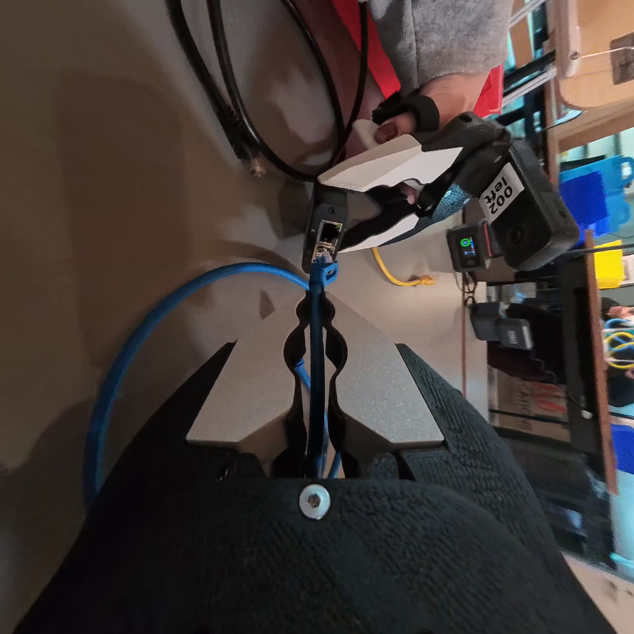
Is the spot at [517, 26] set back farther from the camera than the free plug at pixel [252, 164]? Yes.
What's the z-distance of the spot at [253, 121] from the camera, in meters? 0.185 meters.
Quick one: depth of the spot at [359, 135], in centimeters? 17.8 centimeters.
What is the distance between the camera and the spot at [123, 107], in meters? 0.130 meters.
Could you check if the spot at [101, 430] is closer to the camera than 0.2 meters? Yes.
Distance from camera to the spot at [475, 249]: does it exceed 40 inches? No.
